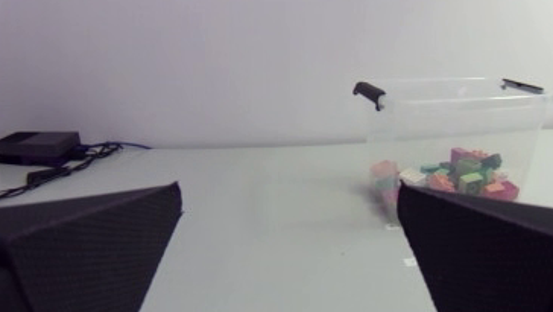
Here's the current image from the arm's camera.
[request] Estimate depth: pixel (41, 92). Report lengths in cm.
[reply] Maybe 78.0 cm.
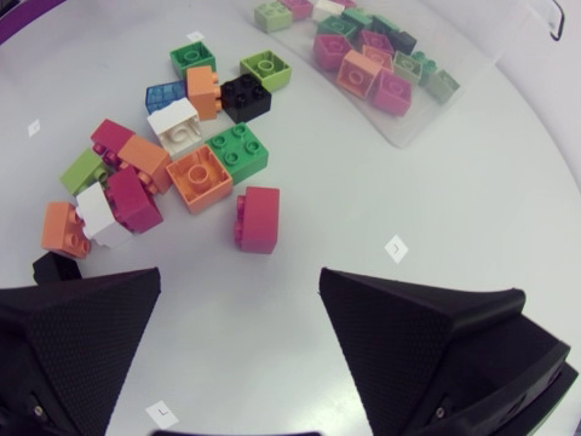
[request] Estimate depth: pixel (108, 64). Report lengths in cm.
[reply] Maybe 21.0 cm.
